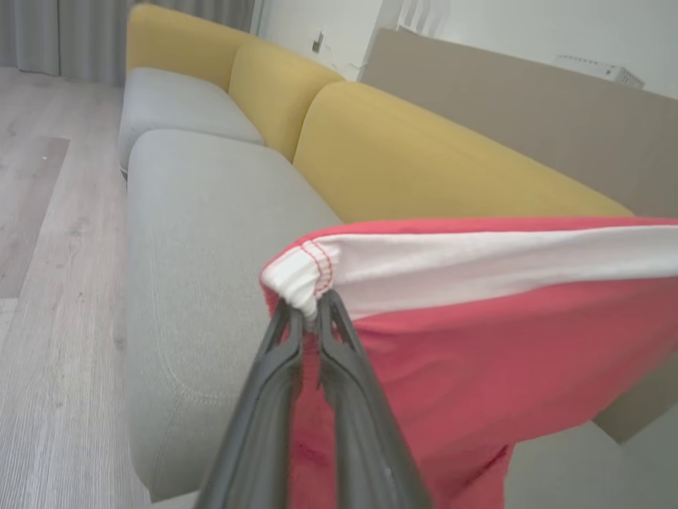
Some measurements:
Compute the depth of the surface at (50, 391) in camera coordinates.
Around 0.6 metres.

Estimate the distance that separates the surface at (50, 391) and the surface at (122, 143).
Around 1.0 metres.

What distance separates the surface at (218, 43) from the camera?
Around 2.2 metres.

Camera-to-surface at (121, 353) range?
Around 0.8 metres.

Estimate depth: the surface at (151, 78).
Around 1.8 metres.

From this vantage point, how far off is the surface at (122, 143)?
Around 1.3 metres.

